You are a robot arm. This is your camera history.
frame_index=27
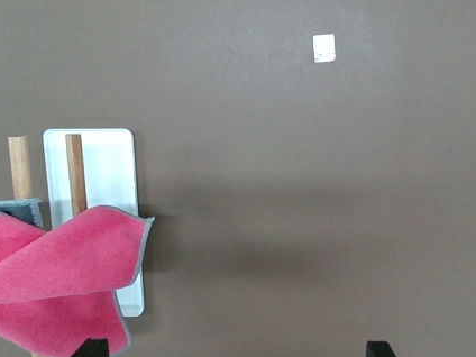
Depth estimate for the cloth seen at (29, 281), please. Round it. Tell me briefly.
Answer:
The depth is 40 cm.
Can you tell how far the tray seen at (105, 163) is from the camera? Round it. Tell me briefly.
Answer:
Depth: 54 cm.
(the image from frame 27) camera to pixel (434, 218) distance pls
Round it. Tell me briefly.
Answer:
Depth: 53 cm.
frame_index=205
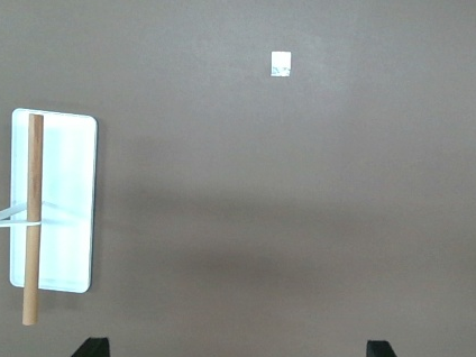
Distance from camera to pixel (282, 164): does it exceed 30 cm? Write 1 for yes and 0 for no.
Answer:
1
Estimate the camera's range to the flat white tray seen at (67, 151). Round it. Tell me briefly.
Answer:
58 cm or so.
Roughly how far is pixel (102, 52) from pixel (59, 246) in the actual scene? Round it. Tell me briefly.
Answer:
Best guess: 26 cm.
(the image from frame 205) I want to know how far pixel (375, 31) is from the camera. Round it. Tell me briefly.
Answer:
Around 55 cm.
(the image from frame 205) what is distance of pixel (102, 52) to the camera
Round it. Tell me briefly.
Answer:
Estimated at 57 cm.
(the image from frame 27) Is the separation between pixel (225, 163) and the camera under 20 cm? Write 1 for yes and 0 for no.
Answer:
0
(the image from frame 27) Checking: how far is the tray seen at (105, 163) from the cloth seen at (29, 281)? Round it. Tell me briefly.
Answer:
Best guess: 18 cm.
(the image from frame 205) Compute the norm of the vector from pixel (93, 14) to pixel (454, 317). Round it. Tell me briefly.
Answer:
It's about 64 cm.
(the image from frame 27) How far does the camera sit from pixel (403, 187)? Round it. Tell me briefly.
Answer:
Somewhere near 53 cm.
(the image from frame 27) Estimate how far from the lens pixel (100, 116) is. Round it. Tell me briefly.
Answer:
I'd say 54 cm.
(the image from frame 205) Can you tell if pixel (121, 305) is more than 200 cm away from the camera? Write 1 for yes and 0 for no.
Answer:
0
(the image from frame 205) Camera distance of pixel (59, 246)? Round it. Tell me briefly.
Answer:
That's 60 cm.
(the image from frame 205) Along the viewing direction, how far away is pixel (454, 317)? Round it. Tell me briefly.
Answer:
Pixel (454, 317) sits about 59 cm away.
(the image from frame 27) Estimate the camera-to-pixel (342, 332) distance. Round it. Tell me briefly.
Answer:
Depth: 56 cm.
